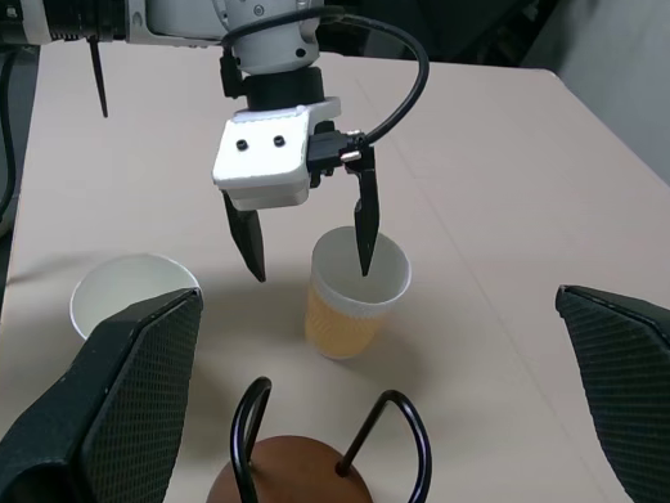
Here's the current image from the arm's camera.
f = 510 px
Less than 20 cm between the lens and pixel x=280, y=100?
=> No.
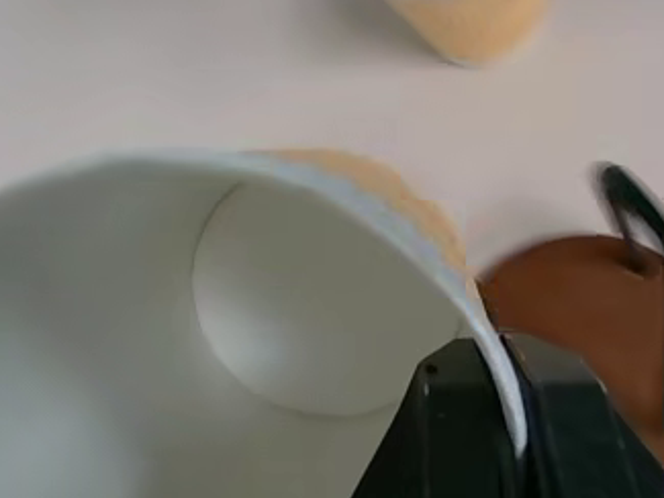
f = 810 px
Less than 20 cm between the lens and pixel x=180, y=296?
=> Yes.
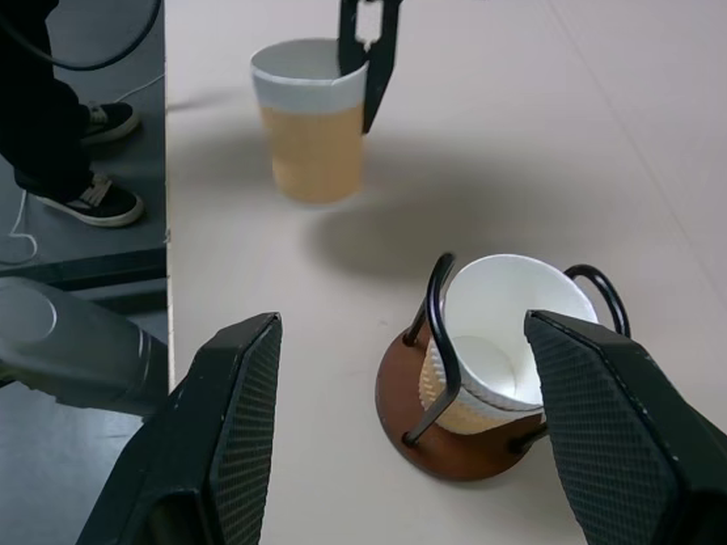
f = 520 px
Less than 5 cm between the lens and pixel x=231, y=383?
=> No.
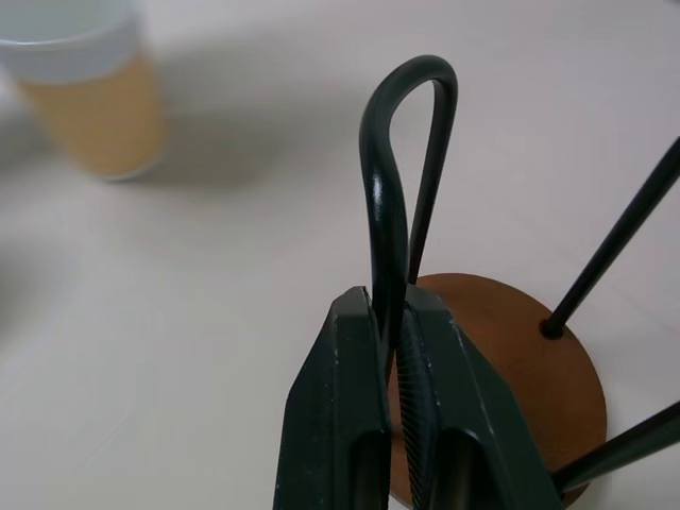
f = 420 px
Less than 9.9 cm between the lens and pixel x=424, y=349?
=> Yes.
